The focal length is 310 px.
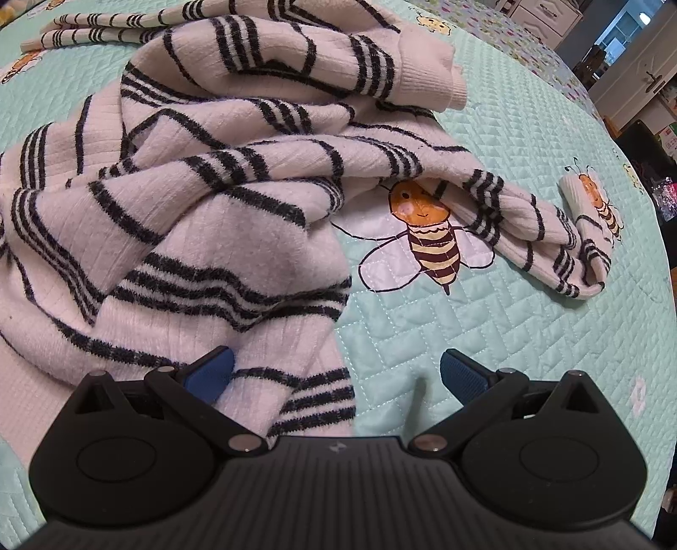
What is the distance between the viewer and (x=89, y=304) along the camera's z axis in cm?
10.6

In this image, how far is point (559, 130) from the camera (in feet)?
1.294

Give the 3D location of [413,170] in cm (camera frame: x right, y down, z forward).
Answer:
(4.5, -6.4, 18.2)

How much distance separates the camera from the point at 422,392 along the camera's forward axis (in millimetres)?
163

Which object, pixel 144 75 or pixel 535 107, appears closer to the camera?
pixel 144 75

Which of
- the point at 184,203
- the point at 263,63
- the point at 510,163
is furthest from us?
the point at 510,163

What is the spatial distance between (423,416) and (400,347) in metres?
0.042

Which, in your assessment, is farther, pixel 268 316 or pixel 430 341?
pixel 430 341

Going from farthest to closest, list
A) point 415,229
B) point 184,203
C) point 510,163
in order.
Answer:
point 510,163 → point 415,229 → point 184,203

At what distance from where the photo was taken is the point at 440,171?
195 millimetres

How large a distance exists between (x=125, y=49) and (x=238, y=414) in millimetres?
376

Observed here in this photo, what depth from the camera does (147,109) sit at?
14.8 cm

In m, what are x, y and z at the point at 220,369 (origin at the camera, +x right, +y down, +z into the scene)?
(-0.047, 0.037, 0.115)

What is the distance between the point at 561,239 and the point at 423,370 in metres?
0.163

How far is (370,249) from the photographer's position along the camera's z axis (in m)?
0.189

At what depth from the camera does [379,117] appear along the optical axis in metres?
0.211

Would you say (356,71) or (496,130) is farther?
(496,130)

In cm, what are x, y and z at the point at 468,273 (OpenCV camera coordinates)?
(8.9, -0.1, 20.4)

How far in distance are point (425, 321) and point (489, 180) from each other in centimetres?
10.9

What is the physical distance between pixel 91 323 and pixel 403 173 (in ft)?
0.603

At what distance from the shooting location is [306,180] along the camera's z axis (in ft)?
0.449

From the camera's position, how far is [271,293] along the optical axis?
4.70 inches

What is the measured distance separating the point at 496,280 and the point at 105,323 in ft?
0.784
